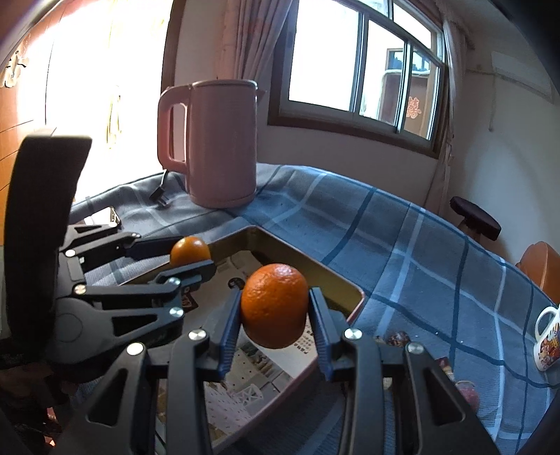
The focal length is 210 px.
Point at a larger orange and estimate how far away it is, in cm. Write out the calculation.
Position in the image: (274, 305)
Endpoints: (240, 306), (308, 306)
Size in pixels = 308 - 240 = 68 px
True size ~ 3.4 cm
Depth = focal length * true size / size in pixels = 210 * 3.4 / 68 = 10.5 cm
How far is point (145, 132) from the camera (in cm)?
106.0
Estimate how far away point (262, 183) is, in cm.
45.3
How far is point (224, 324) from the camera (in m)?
0.085
